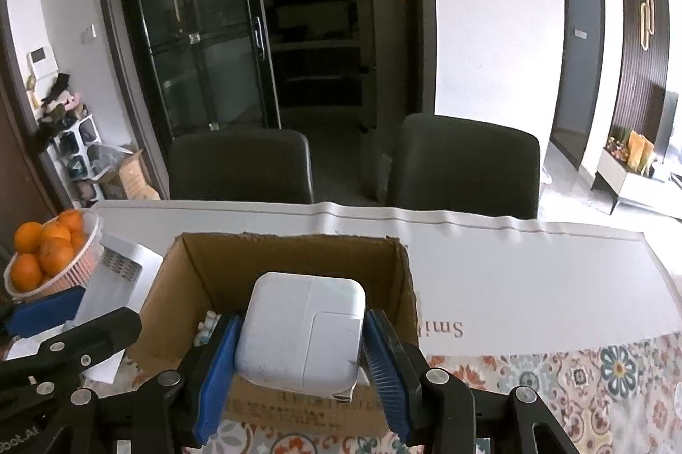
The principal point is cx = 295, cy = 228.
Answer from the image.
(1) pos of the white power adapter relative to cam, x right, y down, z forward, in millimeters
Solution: 1, 35, 105
